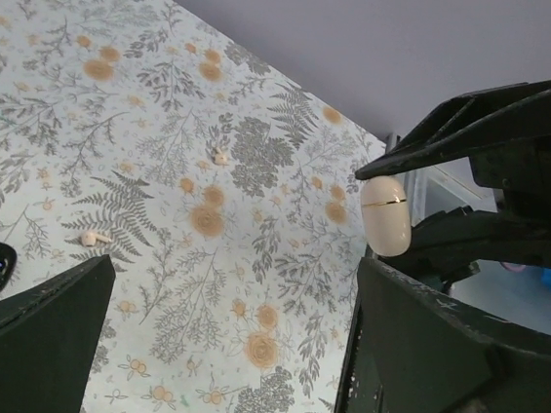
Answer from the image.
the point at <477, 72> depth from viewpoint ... 0.735 metres
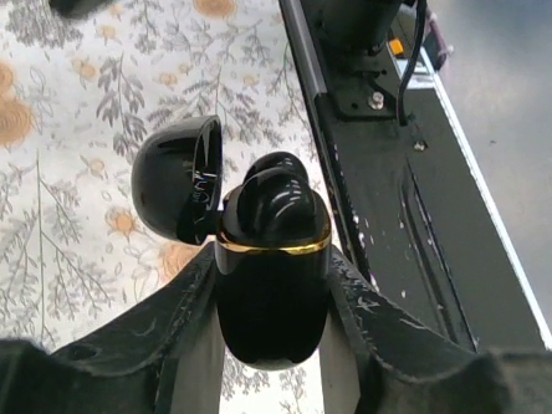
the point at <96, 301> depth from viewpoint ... 0.329 metres
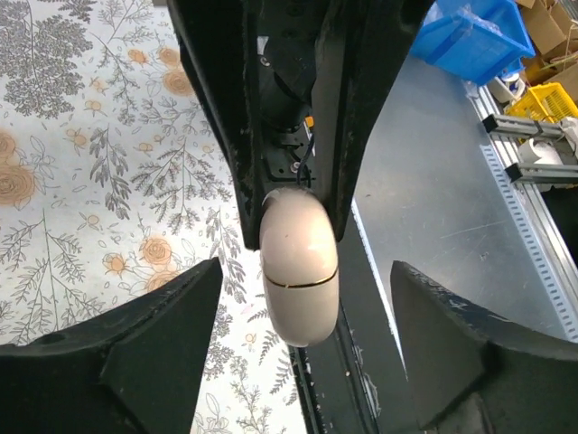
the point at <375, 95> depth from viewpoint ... 0.104 metres
